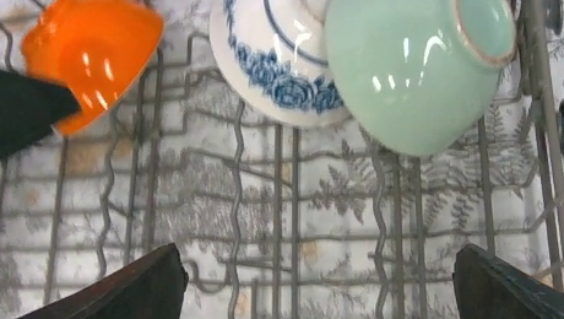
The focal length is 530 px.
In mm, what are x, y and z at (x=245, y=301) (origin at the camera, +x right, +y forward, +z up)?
(-25, 366, -99)

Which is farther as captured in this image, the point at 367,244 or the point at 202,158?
the point at 202,158

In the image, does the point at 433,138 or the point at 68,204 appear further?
the point at 68,204

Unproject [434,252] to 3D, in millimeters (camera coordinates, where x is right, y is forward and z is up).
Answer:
(99, 334, -60)

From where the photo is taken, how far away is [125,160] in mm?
430

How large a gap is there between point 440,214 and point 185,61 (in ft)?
0.768

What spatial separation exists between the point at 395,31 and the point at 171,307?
7.55 inches

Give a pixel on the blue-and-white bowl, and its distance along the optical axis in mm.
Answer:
[267, 39], 308 mm

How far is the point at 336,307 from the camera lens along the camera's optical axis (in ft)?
1.130

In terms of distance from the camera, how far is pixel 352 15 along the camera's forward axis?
0.286 metres

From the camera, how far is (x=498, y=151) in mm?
339

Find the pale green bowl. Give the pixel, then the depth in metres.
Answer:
(407, 52), 0.271 metres

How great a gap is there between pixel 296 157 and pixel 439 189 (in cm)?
10.1

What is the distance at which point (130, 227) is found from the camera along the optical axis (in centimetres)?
40.3

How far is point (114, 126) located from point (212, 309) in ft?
0.559

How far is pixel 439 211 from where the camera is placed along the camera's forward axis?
34.0 centimetres

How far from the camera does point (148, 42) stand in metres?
0.379

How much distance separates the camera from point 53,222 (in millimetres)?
435

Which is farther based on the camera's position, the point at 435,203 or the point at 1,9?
the point at 1,9
